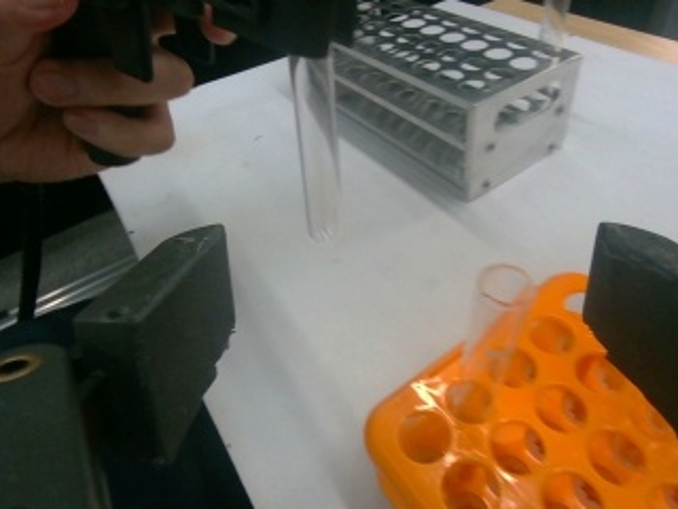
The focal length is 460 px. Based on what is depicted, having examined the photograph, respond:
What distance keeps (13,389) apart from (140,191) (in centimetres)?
35.9

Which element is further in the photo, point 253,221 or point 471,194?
point 253,221

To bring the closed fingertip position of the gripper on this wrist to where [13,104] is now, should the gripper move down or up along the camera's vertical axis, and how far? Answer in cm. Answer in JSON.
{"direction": "up", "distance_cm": 6.9}

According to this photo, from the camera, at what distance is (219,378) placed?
0.250 meters

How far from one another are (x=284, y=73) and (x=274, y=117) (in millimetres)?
101

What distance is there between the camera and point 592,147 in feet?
1.126

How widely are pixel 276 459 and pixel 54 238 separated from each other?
1.426m

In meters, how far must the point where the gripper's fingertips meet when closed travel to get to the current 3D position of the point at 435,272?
0.171

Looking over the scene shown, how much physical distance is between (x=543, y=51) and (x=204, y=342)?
1.036 ft

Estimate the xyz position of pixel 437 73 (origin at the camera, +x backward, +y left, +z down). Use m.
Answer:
(-0.306, -0.067, -0.122)

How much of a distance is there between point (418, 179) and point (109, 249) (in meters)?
1.212

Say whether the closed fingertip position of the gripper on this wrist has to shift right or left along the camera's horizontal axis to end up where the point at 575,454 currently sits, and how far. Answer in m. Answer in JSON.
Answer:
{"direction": "right", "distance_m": 0.060}

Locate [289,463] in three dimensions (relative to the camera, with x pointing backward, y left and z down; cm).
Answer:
(-21.1, 2.2, 9.5)

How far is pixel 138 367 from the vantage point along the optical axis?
65 mm

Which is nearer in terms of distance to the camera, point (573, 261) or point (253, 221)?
point (573, 261)

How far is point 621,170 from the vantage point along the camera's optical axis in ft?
1.043

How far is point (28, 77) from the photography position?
19.7 centimetres

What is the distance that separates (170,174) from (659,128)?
1.328 feet

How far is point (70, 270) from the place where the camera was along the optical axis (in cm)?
129.3

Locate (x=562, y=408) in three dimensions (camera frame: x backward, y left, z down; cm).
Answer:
(-16.1, -8.2, 5.6)

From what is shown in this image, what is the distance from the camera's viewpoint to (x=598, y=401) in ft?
0.514

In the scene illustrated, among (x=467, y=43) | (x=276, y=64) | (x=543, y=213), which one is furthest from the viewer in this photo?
(x=276, y=64)

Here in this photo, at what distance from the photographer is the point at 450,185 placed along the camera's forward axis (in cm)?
33.6

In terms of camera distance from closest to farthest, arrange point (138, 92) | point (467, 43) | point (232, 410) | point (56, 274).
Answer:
point (138, 92) → point (232, 410) → point (467, 43) → point (56, 274)

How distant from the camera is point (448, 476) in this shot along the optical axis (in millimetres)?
149

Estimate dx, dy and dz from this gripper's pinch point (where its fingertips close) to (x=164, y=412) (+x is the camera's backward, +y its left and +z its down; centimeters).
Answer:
(4.2, 4.4, 1.7)

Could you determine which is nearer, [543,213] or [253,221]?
[543,213]
